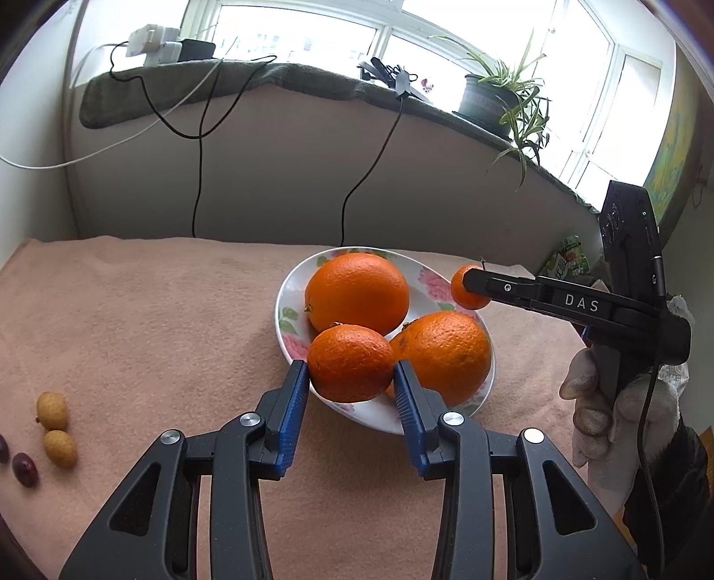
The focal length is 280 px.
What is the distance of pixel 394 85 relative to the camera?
0.386m

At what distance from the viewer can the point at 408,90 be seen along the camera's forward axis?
30.6 centimetres

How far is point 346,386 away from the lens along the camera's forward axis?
0.108m

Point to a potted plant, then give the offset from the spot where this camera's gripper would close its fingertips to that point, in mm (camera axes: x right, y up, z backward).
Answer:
(491, 98), offset (273, 421, -248)

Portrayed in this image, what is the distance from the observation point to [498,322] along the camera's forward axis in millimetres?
294

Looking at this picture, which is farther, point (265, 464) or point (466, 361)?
point (466, 361)

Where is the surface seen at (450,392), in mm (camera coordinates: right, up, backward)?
(54, -53, -137)

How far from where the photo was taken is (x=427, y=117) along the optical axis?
347 mm

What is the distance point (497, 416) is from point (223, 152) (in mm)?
438

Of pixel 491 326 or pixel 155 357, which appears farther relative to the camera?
pixel 491 326

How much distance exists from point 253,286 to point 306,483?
16.5cm

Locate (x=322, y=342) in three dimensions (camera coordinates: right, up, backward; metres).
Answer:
(-0.012, -0.020, -0.115)

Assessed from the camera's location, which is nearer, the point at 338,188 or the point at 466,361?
the point at 466,361

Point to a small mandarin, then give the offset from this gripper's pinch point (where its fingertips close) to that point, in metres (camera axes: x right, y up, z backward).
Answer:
(350, 362), offset (0.000, 0.009, 0.022)

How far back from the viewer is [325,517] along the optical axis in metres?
0.116

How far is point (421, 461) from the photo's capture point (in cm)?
6.7

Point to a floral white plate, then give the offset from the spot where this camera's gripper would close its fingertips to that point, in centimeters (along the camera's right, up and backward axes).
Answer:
(290, 312), offset (-4.2, 2.3, -5.8)

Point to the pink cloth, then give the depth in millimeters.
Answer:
[156,321], 174 millimeters

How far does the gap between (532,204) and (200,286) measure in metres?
0.680

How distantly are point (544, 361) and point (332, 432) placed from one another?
267 millimetres

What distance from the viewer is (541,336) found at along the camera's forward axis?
0.302 metres
